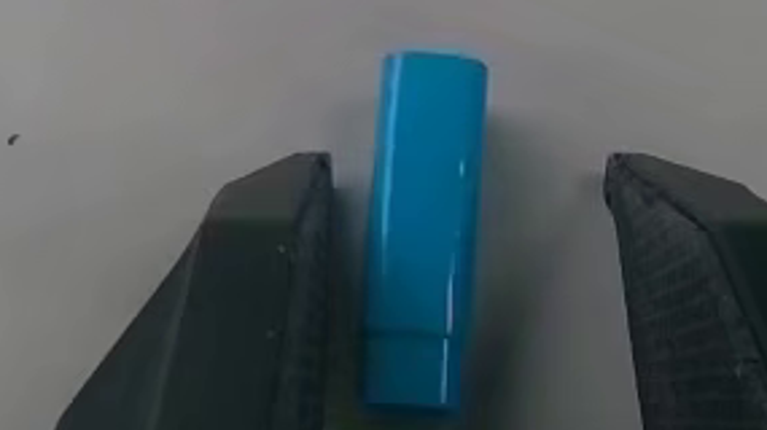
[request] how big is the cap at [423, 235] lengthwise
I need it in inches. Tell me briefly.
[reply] The actual length of the cap at [423, 235] is close to 1.2 in.
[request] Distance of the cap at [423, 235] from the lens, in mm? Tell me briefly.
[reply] The estimated depth of the cap at [423, 235] from the camera is 91 mm.
